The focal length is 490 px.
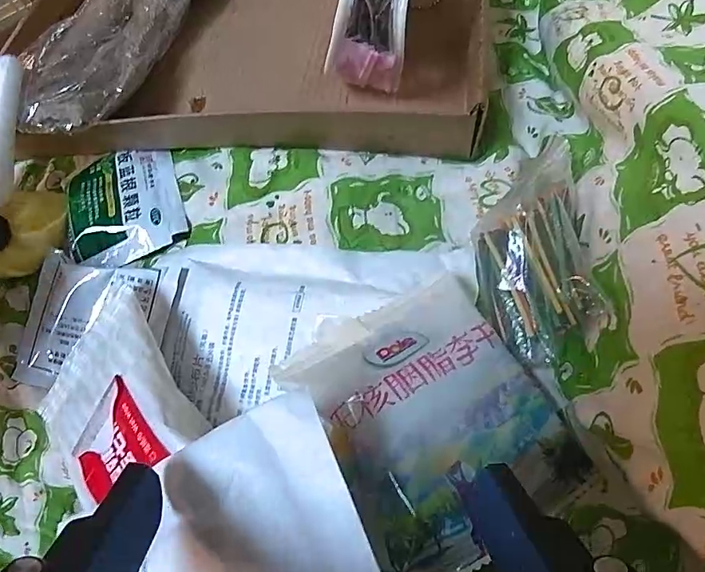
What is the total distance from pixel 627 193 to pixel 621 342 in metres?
0.047

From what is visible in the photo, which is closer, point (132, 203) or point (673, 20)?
point (673, 20)

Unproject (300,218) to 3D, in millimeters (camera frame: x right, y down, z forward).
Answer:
(-21, -28, 200)

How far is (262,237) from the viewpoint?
0.663 ft

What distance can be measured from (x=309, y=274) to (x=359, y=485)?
0.088m

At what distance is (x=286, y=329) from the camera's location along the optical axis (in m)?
0.176

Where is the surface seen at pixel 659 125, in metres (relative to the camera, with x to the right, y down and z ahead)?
(0.091, -0.050, 0.121)

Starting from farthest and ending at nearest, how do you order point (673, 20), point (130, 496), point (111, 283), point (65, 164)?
point (65, 164)
point (111, 283)
point (673, 20)
point (130, 496)

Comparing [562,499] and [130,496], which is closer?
[130,496]

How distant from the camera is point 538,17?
22.6cm

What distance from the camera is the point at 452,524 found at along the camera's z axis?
0.386ft

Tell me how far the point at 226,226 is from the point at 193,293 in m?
0.036

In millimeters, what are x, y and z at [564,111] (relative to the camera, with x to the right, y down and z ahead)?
(94, -79, 195)

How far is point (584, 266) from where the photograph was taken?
0.454ft

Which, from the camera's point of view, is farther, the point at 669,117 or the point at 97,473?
the point at 97,473

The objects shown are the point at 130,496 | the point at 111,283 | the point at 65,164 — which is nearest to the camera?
the point at 130,496

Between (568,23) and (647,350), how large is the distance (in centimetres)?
16.0

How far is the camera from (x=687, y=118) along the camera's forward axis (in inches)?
4.35

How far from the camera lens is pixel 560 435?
13.2cm

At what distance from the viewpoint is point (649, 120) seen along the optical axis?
0.126m

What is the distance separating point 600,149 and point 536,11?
13.6 cm

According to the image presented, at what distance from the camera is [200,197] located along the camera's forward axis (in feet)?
0.721
